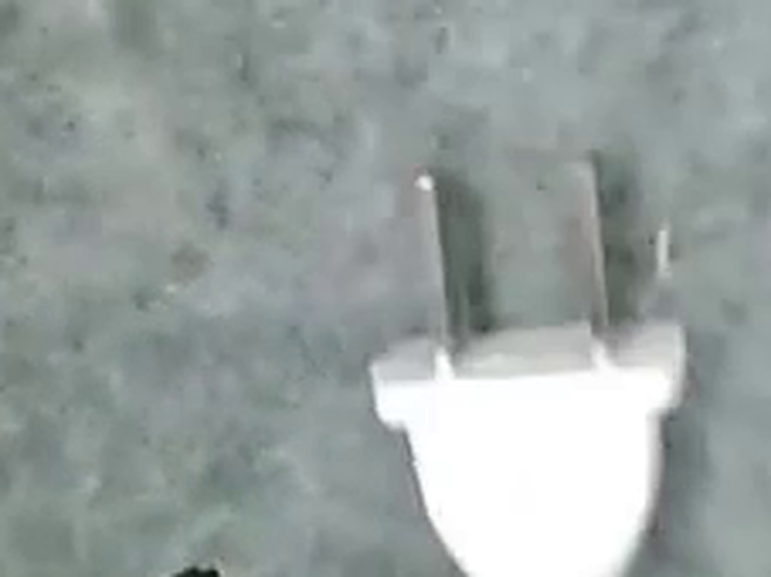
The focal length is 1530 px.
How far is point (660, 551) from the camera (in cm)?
13.6
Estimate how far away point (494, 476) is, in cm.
13.2
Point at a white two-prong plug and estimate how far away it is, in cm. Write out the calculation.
Position in the image: (534, 429)
Opposite edges: (411, 455), (657, 488)
Size in the image = √((657 - 411)² + (488 - 455)²) = 248 px
True size ≈ 2.1 cm
Distance from the camera = focal length · true size / size in the image = 1530 · 2.1 / 248 = 13.0 cm
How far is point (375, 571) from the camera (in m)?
0.142
